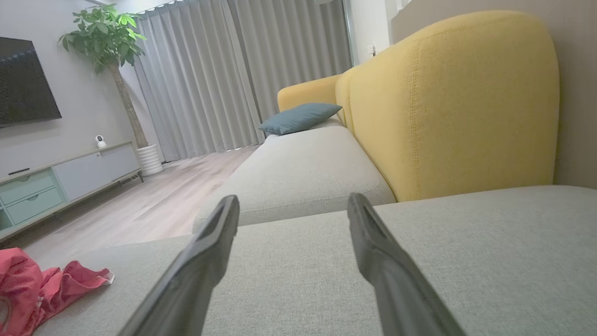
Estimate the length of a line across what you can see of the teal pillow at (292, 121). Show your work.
Actual span ≈ 52.7 cm
Endpoints: (265, 131), (337, 105)
Span in the image = sqrt((337 - 265)^2 + (131 - 105)^2) = 77 px
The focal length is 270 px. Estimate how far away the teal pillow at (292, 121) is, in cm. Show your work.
Distance from the camera = focal length * actual span / span in the image = 270 * 52.7 / 77 = 184.8 cm
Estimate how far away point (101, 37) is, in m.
2.918
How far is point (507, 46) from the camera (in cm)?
48.1
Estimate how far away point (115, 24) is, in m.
2.998
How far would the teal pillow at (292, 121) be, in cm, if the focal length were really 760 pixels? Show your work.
Distance from the camera = focal length * actual span / span in the image = 760 * 52.7 / 77 = 520.2 cm
